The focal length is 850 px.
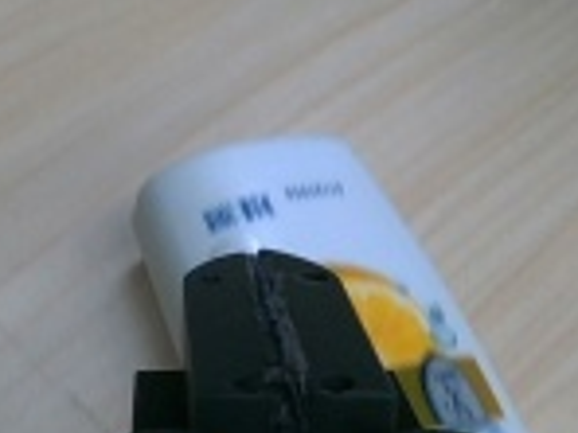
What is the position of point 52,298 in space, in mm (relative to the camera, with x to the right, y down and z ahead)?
(-53, 18, 185)

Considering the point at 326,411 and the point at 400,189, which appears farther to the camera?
the point at 400,189

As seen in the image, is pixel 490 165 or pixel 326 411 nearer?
pixel 326 411

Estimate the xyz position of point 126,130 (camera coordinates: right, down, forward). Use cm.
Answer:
(-4.2, -2.2, 21.5)

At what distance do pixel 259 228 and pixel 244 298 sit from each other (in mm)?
70

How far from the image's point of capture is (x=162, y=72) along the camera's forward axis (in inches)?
8.97

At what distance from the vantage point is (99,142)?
8.30 inches

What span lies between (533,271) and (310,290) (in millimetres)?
137

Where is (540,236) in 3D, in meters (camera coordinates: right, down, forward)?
(0.063, 0.005, 0.227)

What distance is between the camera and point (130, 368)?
18.1 centimetres

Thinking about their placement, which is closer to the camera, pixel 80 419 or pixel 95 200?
pixel 80 419

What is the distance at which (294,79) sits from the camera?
0.777ft

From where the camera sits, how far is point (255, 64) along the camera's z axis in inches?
9.31

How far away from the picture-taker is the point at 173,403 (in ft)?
0.283

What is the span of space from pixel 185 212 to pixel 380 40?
10.8 cm

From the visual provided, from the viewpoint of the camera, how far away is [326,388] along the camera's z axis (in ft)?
0.263

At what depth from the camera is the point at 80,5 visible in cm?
23.4

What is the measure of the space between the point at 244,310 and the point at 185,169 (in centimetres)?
8.3

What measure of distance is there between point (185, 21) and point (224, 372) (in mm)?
175

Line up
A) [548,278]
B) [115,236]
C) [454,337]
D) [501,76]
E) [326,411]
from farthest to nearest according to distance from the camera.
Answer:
[501,76] → [548,278] → [115,236] → [454,337] → [326,411]

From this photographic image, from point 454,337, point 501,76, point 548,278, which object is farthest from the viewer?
point 501,76

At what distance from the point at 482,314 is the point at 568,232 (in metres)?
0.038

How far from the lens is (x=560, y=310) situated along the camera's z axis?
216mm
